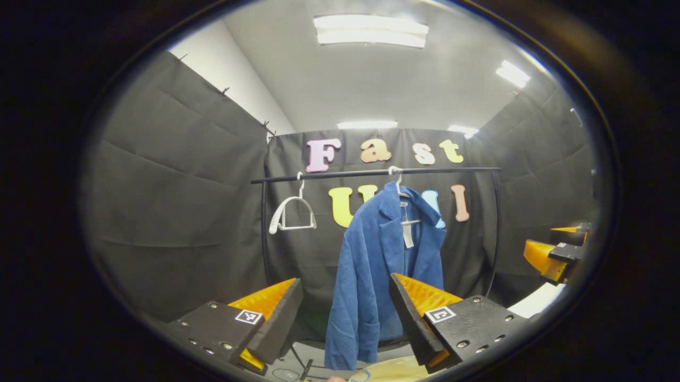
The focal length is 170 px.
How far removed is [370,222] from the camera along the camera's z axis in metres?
0.39

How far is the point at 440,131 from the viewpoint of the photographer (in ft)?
3.76

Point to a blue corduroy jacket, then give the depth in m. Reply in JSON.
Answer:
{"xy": [378, 276], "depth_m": 0.362}

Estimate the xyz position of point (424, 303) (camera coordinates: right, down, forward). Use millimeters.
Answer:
(56, 82, 79)

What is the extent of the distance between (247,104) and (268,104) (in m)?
0.53

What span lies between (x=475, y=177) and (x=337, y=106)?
234.9cm

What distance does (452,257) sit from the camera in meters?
0.81

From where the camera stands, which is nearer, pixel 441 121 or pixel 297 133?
pixel 297 133

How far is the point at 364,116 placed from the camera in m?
2.70

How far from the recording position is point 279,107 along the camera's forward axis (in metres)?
2.18

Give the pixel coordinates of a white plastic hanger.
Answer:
(399, 192)

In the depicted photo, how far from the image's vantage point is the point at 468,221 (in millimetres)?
857

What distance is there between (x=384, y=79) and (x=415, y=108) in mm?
816

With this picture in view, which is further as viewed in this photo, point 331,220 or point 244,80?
point 244,80

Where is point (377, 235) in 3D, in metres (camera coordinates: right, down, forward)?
(0.091, 0.115, 0.388)

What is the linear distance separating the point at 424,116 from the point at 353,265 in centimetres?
303.6

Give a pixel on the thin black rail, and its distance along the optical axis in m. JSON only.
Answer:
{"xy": [372, 173], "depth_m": 0.523}

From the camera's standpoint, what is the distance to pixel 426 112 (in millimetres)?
2258

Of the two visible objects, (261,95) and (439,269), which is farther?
(261,95)

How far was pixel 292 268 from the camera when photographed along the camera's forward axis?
36.65 inches
